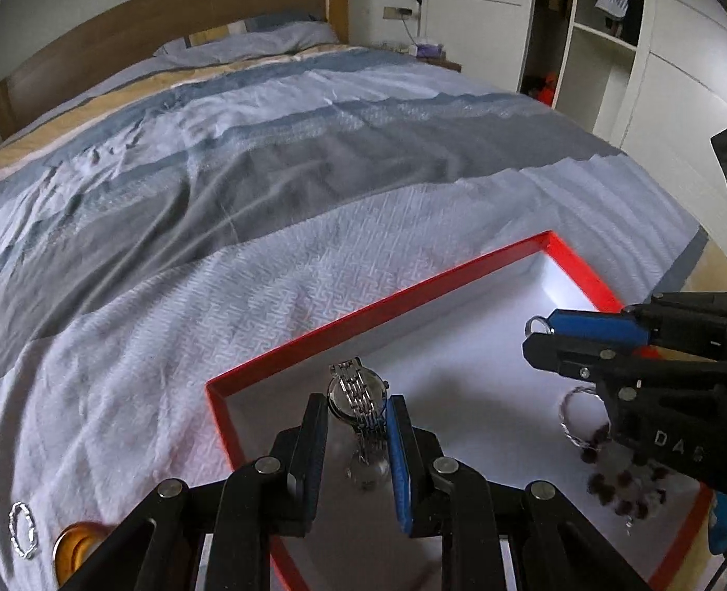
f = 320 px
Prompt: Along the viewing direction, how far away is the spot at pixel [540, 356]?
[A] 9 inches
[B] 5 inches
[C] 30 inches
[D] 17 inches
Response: [B]

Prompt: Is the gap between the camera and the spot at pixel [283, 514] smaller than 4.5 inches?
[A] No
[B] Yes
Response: [B]

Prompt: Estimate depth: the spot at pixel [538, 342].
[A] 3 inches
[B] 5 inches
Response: [B]

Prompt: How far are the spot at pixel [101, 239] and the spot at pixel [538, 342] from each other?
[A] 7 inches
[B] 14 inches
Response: [B]

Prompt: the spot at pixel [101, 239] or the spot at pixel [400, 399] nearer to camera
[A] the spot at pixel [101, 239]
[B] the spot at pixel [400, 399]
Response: [B]

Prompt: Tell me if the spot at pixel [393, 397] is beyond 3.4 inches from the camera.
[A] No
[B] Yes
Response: [B]

